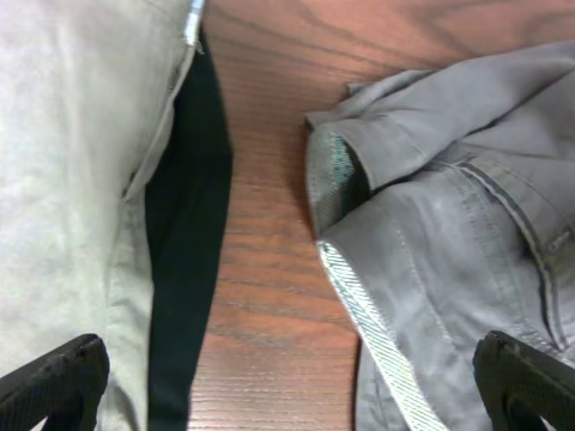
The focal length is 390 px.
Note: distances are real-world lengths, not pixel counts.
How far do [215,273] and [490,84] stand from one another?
214 millimetres

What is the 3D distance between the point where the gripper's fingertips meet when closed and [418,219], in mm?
130

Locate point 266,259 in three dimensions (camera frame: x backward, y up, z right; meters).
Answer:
(-0.249, -0.028, -0.013)

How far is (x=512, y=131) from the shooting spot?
9.41 inches

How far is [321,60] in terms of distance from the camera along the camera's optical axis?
0.283 meters

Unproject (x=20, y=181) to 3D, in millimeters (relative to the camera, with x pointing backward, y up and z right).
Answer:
(-208, 18, -142)

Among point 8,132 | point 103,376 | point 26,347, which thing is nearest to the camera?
point 103,376

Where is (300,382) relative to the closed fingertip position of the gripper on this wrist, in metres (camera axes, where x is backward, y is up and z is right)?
(-0.143, -0.069, 0.007)

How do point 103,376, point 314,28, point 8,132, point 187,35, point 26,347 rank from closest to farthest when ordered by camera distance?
point 103,376 → point 26,347 → point 8,132 → point 187,35 → point 314,28

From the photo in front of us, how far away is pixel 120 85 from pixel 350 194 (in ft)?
0.467

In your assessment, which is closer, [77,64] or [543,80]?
[77,64]

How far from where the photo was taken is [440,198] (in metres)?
0.205

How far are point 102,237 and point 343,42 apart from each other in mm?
216

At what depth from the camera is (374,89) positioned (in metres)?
0.266

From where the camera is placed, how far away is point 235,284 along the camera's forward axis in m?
0.243

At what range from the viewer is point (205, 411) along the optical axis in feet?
0.743

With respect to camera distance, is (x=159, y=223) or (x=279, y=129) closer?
(x=159, y=223)

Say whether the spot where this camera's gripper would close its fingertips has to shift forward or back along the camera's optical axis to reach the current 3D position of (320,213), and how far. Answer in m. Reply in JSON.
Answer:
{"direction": "forward", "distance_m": 0.121}

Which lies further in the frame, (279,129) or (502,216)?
(279,129)

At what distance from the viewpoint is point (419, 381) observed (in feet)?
0.590

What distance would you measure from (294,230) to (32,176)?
0.151 m

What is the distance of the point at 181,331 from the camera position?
22.5 cm

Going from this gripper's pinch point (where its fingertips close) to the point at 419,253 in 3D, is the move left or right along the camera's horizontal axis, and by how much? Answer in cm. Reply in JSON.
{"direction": "right", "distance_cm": 6.8}

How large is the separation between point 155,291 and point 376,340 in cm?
12.3

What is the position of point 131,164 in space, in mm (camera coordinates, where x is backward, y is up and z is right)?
(-209, 27, -84)

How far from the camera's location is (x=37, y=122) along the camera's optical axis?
0.697 ft

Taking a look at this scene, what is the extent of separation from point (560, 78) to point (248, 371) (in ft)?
0.941
